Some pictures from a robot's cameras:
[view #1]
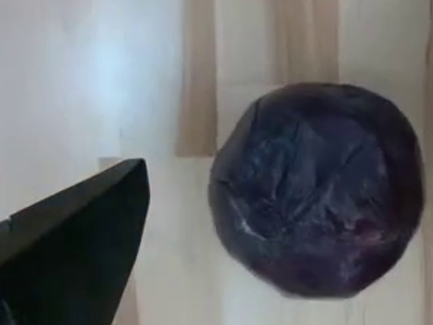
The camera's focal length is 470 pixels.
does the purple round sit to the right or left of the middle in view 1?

right

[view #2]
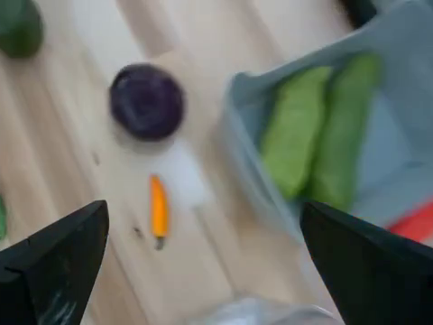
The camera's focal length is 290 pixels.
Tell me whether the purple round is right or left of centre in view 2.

left

